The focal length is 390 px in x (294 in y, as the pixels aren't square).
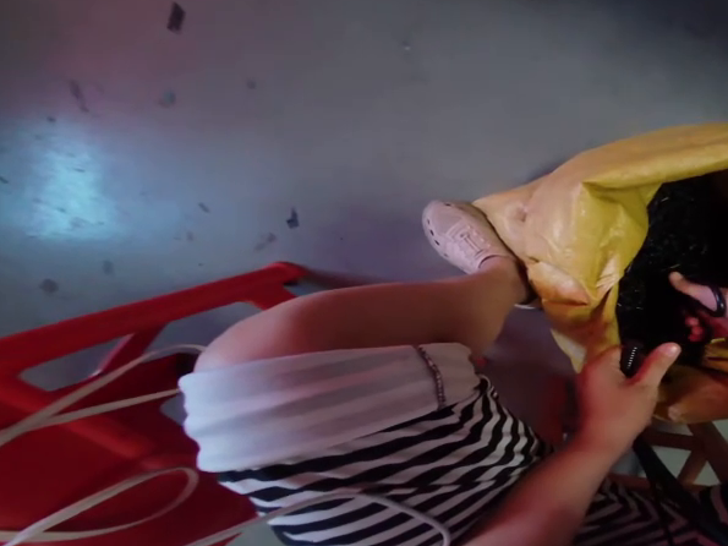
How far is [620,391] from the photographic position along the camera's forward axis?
0.810ft

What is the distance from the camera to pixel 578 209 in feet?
1.130

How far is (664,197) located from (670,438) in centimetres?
52.4

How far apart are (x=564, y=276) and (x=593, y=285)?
0.048 meters

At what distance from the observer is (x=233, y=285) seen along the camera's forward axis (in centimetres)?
71.5

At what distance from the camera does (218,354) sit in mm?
256

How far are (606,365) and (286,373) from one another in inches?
8.89

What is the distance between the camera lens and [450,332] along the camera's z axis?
319mm

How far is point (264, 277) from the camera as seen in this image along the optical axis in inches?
29.64

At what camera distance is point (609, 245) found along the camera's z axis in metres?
0.360

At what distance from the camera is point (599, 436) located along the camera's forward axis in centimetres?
23.1

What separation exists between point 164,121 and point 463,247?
0.512 metres

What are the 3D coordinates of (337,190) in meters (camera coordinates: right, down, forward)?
(-0.030, -0.173, 0.767)

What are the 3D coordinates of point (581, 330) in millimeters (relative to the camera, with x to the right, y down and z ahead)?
(247, 87, 436)

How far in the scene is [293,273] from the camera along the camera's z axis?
2.632ft

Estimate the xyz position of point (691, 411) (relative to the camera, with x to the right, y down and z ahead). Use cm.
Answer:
(40.3, 24.2, 38.1)
